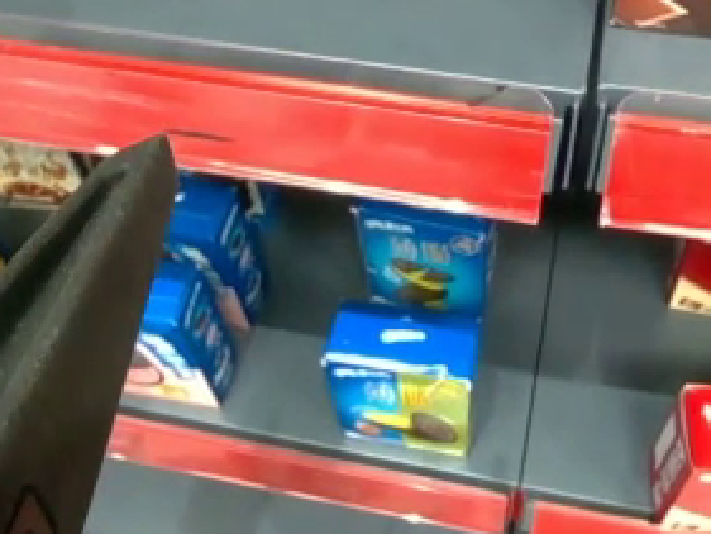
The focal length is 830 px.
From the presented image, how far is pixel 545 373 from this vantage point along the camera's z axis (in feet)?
2.270

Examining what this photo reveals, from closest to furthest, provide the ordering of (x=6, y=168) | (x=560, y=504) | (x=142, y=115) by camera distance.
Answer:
(x=142, y=115) < (x=560, y=504) < (x=6, y=168)

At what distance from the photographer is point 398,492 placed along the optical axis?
67.9 centimetres

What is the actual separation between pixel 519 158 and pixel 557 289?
47.3 cm

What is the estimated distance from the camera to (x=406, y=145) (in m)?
0.287

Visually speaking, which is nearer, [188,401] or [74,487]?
[74,487]

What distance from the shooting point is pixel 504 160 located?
0.278m

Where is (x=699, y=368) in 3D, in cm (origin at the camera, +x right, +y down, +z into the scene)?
(28.7, 8.4, 67.2)

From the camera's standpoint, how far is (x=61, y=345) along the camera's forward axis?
90mm

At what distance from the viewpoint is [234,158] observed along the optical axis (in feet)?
1.031

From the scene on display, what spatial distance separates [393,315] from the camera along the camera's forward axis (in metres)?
0.584

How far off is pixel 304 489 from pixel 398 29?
1.614 feet

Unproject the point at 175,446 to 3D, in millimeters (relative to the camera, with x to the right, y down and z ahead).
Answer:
(-146, 147, 723)

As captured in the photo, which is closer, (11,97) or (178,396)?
(11,97)

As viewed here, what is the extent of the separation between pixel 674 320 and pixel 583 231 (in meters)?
0.115

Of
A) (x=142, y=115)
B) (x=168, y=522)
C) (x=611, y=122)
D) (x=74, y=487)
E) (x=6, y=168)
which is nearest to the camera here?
(x=74, y=487)

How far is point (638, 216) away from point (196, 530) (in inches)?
31.84

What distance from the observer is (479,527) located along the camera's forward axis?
666mm

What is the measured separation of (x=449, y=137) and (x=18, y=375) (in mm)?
214

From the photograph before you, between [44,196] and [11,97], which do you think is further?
[44,196]

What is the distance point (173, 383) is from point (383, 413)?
0.582ft

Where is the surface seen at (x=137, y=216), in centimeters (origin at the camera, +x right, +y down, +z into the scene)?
(-2.8, -0.7, 11.1)

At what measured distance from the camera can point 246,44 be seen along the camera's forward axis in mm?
299
